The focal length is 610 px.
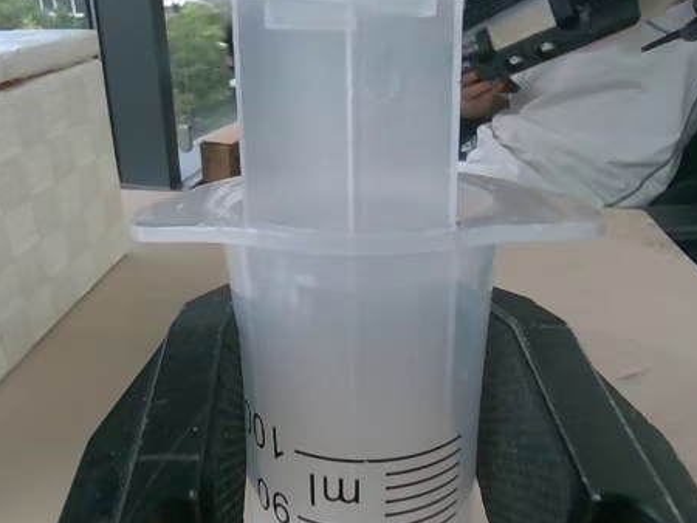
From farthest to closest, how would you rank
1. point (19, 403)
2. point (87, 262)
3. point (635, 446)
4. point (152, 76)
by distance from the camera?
point (152, 76) → point (87, 262) → point (19, 403) → point (635, 446)

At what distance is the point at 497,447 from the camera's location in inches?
3.11

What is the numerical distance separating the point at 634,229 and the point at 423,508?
0.623 meters

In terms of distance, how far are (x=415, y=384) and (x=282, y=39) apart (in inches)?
1.74

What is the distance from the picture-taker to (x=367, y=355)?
2.93 inches

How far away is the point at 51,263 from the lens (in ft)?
1.209

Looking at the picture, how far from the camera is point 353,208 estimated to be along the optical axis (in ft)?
0.239

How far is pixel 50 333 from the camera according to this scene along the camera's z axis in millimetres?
378

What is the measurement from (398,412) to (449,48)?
1.72 inches

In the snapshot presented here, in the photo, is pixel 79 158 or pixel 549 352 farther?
pixel 79 158

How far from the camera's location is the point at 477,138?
1002mm

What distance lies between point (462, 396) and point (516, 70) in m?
0.111

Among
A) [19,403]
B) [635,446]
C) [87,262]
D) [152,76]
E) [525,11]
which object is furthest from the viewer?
[152,76]

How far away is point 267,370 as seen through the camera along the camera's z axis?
0.080 meters

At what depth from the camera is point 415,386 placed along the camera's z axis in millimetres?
77

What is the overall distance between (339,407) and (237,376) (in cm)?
1.5

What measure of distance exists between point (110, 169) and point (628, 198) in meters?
0.778

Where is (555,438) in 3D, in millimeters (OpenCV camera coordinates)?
(21, 18, 64)

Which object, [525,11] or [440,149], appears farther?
[525,11]

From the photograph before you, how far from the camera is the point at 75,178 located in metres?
0.387

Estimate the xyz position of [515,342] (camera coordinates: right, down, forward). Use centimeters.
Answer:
(2.0, 1.0, 7.7)

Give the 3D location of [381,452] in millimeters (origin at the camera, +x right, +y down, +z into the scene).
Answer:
(4, 24, 78)

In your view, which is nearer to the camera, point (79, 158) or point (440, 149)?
point (440, 149)
